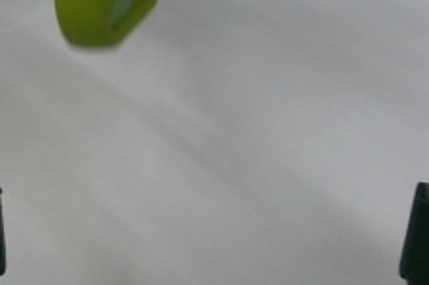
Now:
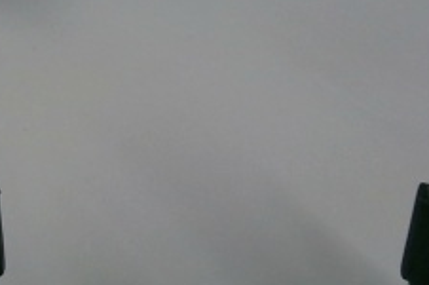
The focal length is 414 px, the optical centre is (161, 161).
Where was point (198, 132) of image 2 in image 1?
[220, 193]
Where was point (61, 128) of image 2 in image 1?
[47, 201]
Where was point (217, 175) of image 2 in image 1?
[251, 257]
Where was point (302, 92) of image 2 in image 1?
[346, 123]
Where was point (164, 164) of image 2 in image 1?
[180, 245]
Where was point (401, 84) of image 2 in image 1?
out of view
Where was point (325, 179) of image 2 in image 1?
[394, 252]
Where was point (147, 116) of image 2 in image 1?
[152, 176]
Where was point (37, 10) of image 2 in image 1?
[9, 39]
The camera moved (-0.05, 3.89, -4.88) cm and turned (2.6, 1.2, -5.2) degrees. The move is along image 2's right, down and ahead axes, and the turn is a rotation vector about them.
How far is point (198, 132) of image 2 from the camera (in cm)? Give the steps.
In image 1: (220, 193)
Lens distortion: small
With the camera's turn undone = (220, 193) rotated by (-2.6, -1.2, 5.2) degrees = (207, 217)
Disparity in y = 217 - 132 = 85 px
Pixels from centre = 217 - 161 = 56 px
Depth = (focal length * move down - pixels from centre * move ahead) / disparity = (414 * 3.89 - 56 * (-4.88)) / 85 = (1610.46 - (-273.28)) / 85 = 1883.74 / 85 = 22.2 cm
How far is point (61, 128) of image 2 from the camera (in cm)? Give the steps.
In image 1: (47, 201)
Lens distortion: small
With the camera's turn undone = (47, 201) rotated by (-2.6, -1.2, 5.2) degrees = (33, 209)
Disparity in y = 209 - 128 = 81 px
Pixels from centre = 209 - 161 = 48 px
Depth = (focal length * move down - pixels from centre * move ahead) / disparity = (414 * 3.89 - 48 * (-4.88)) / 81 = (1610.46 - (-234.24)) / 81 = 1844.7 / 81 = 22.8 cm
